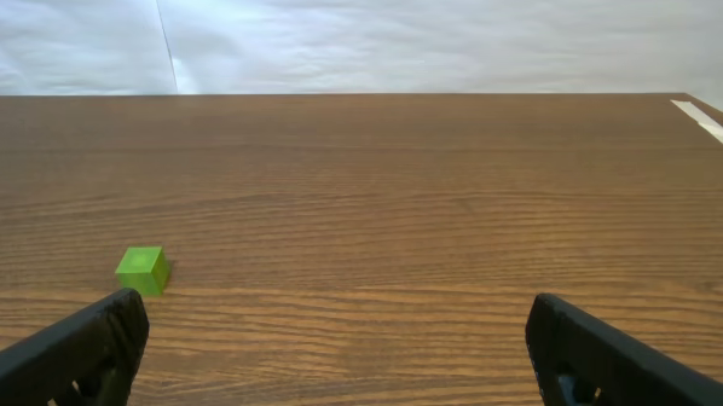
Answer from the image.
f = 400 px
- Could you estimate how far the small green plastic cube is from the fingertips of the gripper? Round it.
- 24 cm.
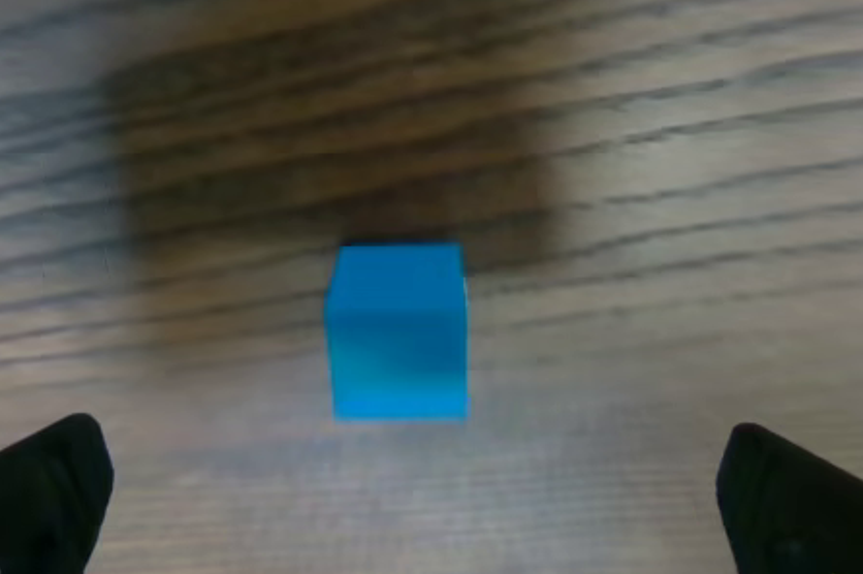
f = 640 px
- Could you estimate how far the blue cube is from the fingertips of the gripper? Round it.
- 3 cm.
